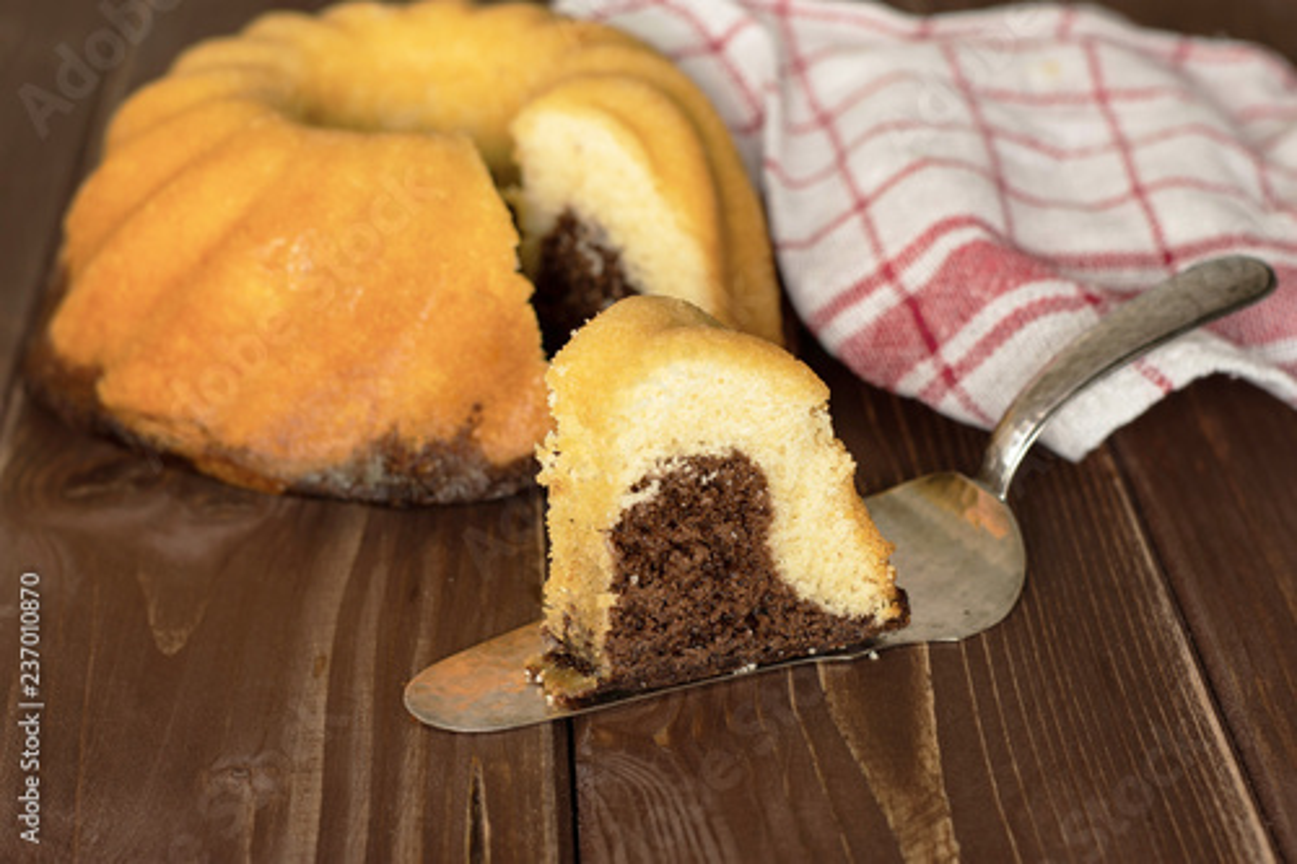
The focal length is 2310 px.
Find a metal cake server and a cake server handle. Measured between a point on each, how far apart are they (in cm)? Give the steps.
Metal cake server: pixel (911, 515), depth ≈ 55.0 cm
Cake server handle: pixel (1119, 351), depth ≈ 55.6 cm
Offset in the image plane ≈ 6.4 cm
Depth offset = 55.6 - 55.0 = 0.6 cm
Total distance = √(offset in the image plane² + depth offset²) = √(6.4² + 0.6²) = 6.4 cm
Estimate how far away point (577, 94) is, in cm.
57.8
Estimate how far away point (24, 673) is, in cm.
51.9
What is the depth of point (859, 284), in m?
0.605
